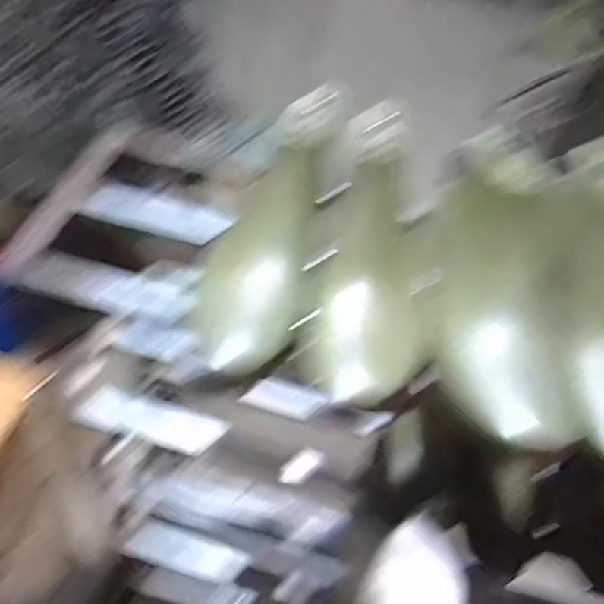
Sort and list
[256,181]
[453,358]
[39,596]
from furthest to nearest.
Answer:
[39,596] > [256,181] > [453,358]

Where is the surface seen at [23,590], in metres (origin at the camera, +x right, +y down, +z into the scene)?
(-0.565, 0.587, 1.148)

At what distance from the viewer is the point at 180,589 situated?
3.720 feet

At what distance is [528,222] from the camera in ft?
1.557

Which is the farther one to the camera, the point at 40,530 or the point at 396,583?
the point at 40,530

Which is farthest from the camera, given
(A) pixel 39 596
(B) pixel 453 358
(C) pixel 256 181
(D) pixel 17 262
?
(A) pixel 39 596

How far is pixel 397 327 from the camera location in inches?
17.71

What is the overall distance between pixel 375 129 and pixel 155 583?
3.379 feet

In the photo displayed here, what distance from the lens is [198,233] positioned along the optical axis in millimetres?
552

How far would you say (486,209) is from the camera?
489 mm

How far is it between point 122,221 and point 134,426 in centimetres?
23.2

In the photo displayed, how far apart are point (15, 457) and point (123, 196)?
0.888 meters

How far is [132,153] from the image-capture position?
2.023 ft

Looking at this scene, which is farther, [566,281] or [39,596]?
[39,596]

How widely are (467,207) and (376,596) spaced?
32.5 centimetres

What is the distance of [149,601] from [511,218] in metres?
1.050

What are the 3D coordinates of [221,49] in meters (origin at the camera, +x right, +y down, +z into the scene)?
(-0.333, -1.035, 2.419)

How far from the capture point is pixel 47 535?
3.985 feet

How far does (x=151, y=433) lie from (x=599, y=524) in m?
0.535

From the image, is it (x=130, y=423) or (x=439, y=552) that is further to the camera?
(x=130, y=423)

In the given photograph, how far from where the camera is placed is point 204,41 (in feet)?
7.966

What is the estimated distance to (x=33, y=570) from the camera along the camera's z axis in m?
1.175

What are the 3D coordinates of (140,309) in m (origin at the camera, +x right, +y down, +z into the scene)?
(-0.137, 0.007, 0.489)
